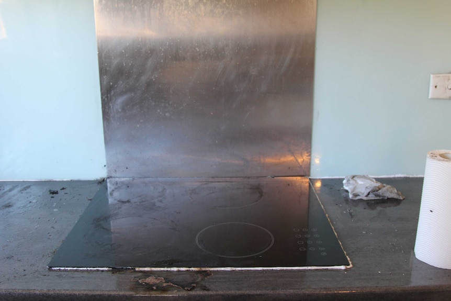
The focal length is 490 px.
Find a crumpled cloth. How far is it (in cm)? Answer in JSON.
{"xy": [369, 188], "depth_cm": 122.6}
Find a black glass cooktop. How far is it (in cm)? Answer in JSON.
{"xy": [203, 227], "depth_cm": 108.2}
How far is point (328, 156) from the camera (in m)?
1.365
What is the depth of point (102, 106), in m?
1.320
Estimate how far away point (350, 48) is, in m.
1.290
